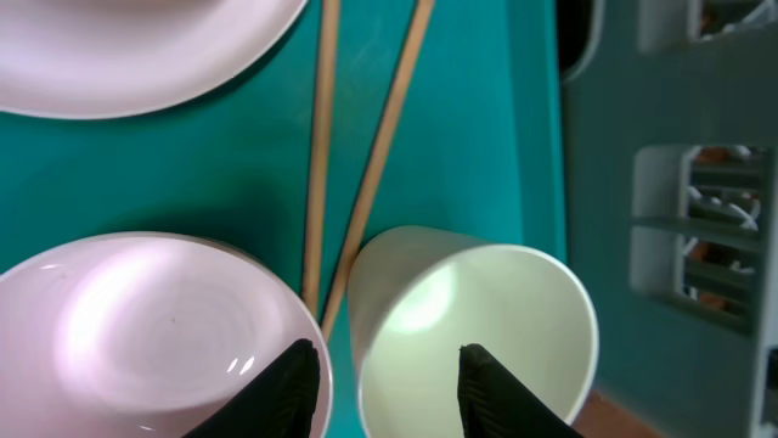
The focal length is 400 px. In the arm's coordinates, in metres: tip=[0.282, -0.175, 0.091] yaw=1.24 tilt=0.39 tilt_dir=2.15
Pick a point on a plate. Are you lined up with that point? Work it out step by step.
Plate: at (106, 59)
Going straight down, the gripper lands at: (372, 332)
Gap right in the image ≈ -0.087 m
Gap up in the image ≈ 0.084 m
Image right, in the arm's axes = (cos(yaw), sin(yaw)) = (cos(1.24), sin(1.24)) = (0.325, 0.946)
Image up, in the arm's axes = (-sin(yaw), cos(yaw)) = (-0.946, 0.325)
Move = gap right × image right + gap up × image up = -0.087 × (0.325, 0.946) + 0.084 × (-0.946, 0.325) = (-0.108, -0.055) m
Goal = tip + move = (0.282, -0.175) + (-0.108, -0.055) = (0.174, -0.230) m
Length of the move = √((-0.108)² + (-0.055)²) = 0.121 m
Lined up (within 0.02 m)? 0.121 ≥ 0.02, so no
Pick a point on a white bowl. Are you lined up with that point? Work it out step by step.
White bowl: at (150, 318)
Going straight down, the gripper lands at: (372, 332)
Gap right in the image ≈ -0.082 m
Gap up in the image ≈ -0.021 m (measured parallel to the ground, though from here the point appears above the landing spot)
Image right, in the arm's axes = (cos(yaw), sin(yaw)) = (cos(1.24), sin(1.24)) = (0.325, 0.946)
Image up, in the arm's axes = (-sin(yaw), cos(yaw)) = (-0.946, 0.325)
Move = gap right × image right + gap up × image up = -0.082 × (0.325, 0.946) + (-0.021) × (-0.946, 0.325) = (-0.007, -0.084) m
Goal = tip + move = (0.282, -0.175) + (-0.007, -0.084) = (0.275, -0.259) m
Length of the move = √((-0.007)² + (-0.084)²) = 0.084 m
Lined up (within 0.02 m)? 0.084 ≥ 0.02, so no
